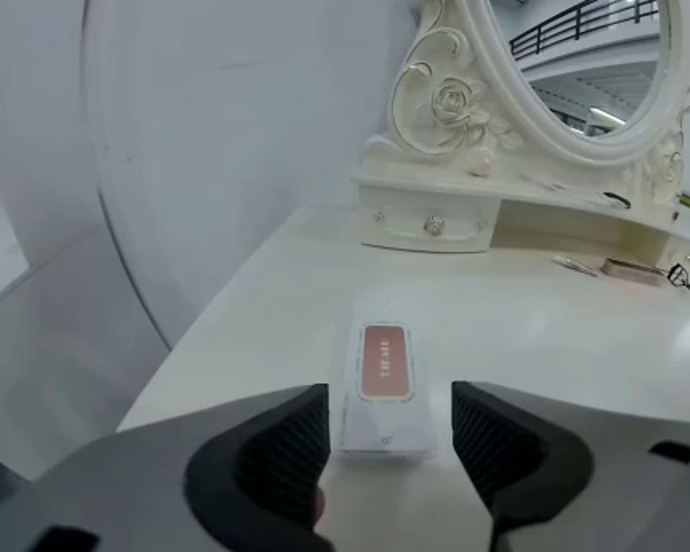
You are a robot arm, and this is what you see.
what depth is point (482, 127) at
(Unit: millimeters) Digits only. 290
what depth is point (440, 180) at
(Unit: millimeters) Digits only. 238
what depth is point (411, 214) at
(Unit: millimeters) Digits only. 262
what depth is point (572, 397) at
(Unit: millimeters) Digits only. 112
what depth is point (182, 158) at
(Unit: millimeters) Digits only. 422
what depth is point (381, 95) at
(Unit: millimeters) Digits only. 322
